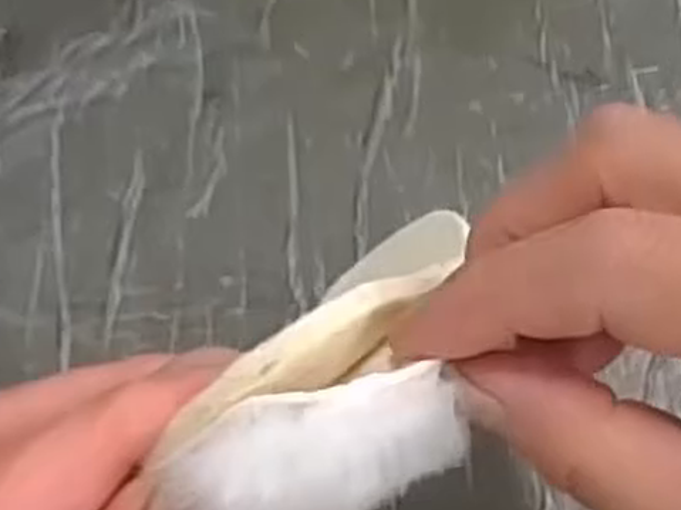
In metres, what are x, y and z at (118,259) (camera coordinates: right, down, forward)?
(-0.089, 0.001, 0.494)

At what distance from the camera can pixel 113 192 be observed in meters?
0.51

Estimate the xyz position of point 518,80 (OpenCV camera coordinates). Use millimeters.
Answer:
(79, -78, 477)

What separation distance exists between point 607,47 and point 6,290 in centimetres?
27.5

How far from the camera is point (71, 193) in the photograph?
0.51 metres

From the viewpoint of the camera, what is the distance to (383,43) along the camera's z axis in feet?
1.64

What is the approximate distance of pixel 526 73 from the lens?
0.48 m

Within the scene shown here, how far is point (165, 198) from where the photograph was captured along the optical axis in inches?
19.68

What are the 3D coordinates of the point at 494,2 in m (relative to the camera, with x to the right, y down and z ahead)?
(0.070, -0.116, 0.493)

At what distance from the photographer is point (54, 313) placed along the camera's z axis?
1.614 ft

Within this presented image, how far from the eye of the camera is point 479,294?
0.18 metres

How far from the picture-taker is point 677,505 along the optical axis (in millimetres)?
179

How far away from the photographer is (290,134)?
19.52 inches
